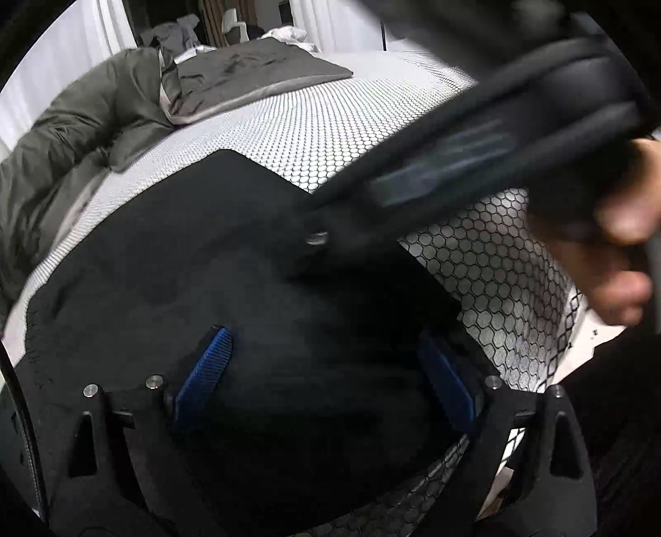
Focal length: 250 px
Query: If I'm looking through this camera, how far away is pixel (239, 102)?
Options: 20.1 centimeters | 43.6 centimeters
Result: 43.6 centimeters
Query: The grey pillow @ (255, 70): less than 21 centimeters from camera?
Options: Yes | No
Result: No
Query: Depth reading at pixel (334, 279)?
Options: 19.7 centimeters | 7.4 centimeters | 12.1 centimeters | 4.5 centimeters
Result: 12.1 centimeters
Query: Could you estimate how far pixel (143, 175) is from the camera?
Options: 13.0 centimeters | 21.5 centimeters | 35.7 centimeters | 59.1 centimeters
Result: 35.7 centimeters
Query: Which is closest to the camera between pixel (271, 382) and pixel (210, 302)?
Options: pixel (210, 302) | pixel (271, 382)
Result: pixel (271, 382)
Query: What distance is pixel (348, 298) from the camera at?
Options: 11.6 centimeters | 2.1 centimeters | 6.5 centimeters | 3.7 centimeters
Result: 11.6 centimeters
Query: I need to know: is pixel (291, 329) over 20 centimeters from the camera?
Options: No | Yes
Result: No
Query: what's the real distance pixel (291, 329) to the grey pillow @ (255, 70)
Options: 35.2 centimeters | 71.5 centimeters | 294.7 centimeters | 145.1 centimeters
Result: 71.5 centimeters
